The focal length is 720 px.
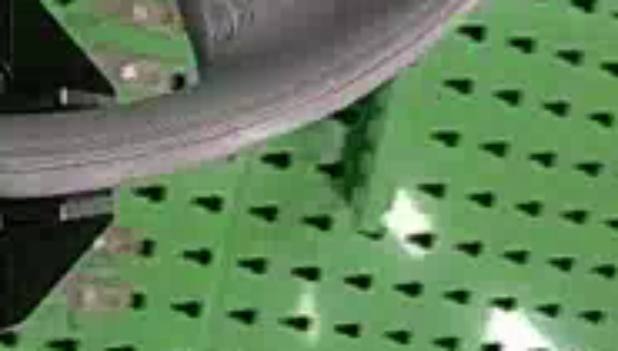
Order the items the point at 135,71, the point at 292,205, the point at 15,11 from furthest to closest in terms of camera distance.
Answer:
the point at 292,205
the point at 135,71
the point at 15,11

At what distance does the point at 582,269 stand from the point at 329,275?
0.257 metres

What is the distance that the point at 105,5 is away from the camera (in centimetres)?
60.9

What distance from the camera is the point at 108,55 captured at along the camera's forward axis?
2.029ft

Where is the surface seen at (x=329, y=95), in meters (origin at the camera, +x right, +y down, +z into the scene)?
(0.004, -0.015, 0.132)

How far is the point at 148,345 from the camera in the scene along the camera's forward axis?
67.7cm

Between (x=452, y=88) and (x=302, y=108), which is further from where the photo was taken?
(x=452, y=88)

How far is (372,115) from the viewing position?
0.614m

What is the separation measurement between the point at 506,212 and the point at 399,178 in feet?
0.368

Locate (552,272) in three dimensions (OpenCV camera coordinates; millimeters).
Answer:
(244, 97, 700)

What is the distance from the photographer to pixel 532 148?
0.669 meters

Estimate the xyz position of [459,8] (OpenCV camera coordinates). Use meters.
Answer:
(0.029, -0.032, 0.137)

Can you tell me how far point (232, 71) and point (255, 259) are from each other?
1.780 feet

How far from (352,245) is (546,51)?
0.256m

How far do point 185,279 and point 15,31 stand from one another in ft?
1.832

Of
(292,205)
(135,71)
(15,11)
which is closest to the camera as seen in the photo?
(15,11)

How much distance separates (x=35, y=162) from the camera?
119 millimetres

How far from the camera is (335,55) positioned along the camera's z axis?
13.3 centimetres

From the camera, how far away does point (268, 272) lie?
2.204 feet

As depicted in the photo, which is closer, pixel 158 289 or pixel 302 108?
pixel 302 108

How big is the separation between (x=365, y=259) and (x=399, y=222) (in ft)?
0.152

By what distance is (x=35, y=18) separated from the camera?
0.126 meters

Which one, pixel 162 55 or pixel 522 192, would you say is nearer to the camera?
pixel 162 55
